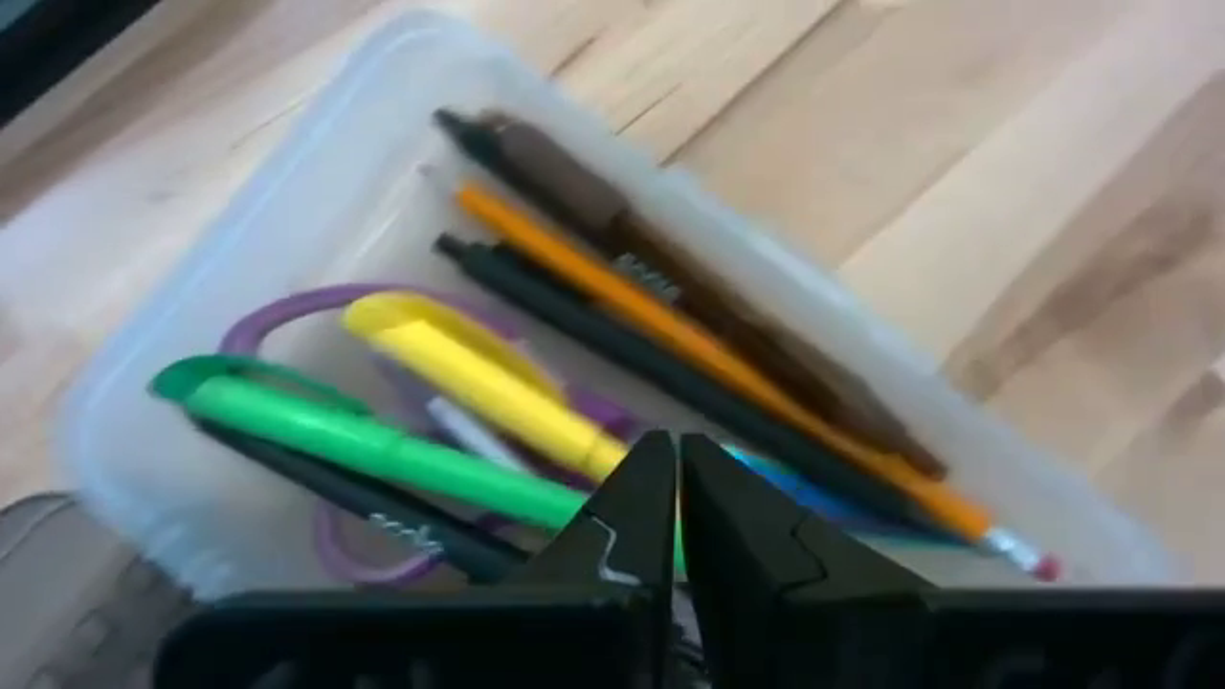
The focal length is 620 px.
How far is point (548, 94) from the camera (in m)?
0.17
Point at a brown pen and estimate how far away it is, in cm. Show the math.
Position in the image: (512, 150)
Edge pixels: (472, 118), (941, 475)
Apparent size = sqrt((941 - 472)^2 + (475 - 118)^2) = 589 px
Physical size ≈ 15.4 cm
Depth = focal length * physical size / apparent size = 620 * 15.4 / 589 = 16.2 cm
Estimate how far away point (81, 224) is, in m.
0.17
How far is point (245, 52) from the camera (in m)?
0.17
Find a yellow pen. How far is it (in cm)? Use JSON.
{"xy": [385, 316], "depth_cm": 13.9}
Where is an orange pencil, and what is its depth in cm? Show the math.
Position in the image: (691, 343)
Edge pixels: (456, 192), (1054, 575)
Apparent size = sqrt((1054 - 456)^2 + (575 - 192)^2) = 710 px
Physical size ≈ 18.1 cm
Depth = focal length * physical size / apparent size = 620 * 18.1 / 710 = 15.8 cm
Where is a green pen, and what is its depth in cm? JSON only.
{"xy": [226, 389], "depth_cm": 14.0}
